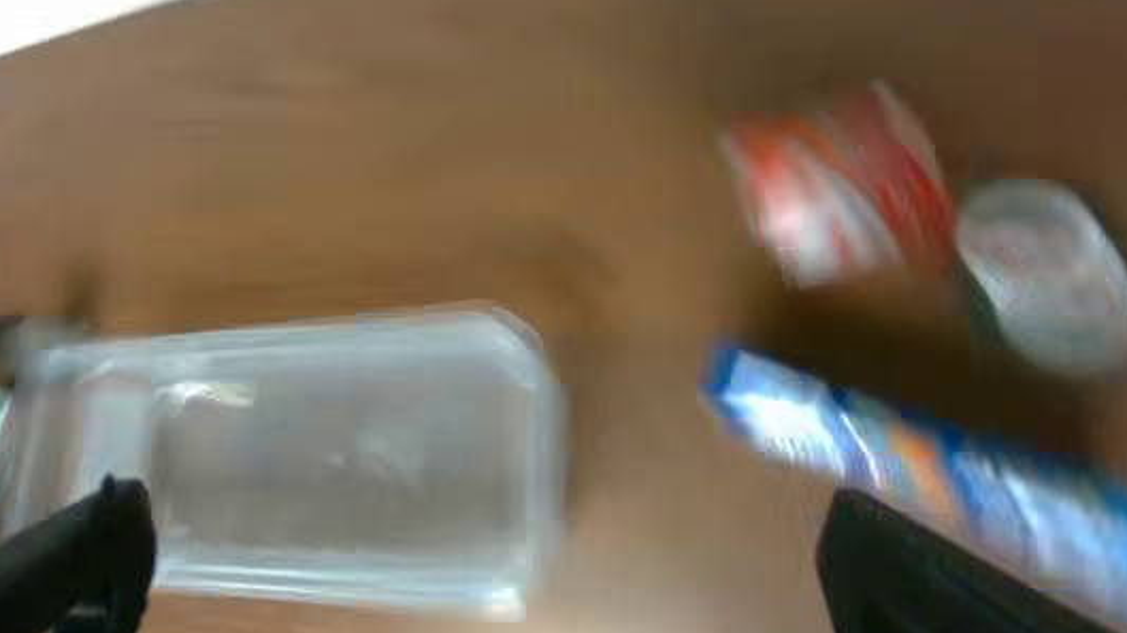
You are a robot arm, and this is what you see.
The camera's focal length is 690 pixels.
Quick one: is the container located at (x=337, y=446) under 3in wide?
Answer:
No.
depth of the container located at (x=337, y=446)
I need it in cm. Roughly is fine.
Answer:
About 44cm.
